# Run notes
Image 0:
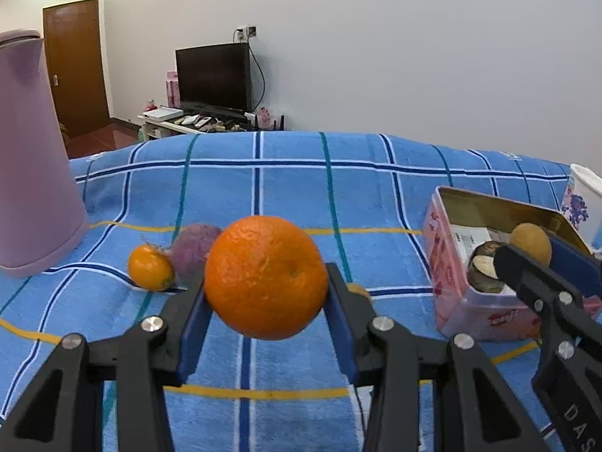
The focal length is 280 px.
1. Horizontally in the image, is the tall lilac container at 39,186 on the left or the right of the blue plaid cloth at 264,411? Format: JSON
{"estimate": "left"}
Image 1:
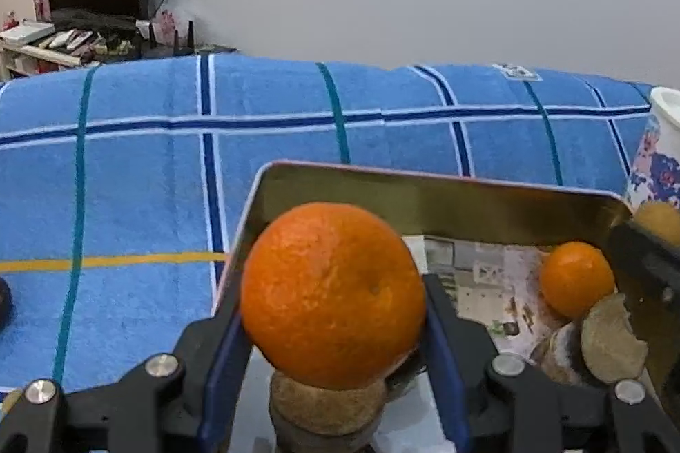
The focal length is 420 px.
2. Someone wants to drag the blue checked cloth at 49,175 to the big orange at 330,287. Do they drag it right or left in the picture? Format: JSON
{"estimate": "right"}
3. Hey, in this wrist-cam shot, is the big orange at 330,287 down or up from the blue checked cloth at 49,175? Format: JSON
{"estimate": "down"}
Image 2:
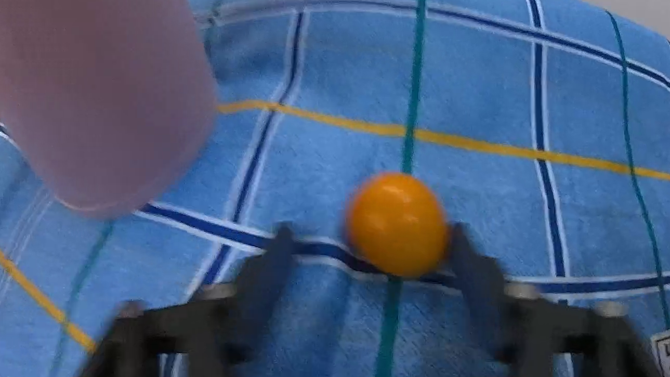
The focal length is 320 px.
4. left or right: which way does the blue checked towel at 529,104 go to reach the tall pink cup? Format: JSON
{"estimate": "left"}
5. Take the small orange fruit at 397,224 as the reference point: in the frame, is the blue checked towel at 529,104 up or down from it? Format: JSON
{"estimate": "up"}
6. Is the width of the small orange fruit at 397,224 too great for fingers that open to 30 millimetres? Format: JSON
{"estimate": true}
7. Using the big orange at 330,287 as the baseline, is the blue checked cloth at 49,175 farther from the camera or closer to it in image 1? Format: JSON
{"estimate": "farther"}
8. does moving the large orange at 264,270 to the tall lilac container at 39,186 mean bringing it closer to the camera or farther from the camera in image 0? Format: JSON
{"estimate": "farther"}
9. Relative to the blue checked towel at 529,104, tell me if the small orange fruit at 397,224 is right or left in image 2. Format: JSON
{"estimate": "left"}
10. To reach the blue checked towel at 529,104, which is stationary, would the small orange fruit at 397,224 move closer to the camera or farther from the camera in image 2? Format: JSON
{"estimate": "farther"}
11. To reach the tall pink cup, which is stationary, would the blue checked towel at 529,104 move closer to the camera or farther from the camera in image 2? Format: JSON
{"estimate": "closer"}
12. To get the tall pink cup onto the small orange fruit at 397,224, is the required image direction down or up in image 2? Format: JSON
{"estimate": "down"}
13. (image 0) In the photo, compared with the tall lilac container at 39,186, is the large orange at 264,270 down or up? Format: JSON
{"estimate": "down"}
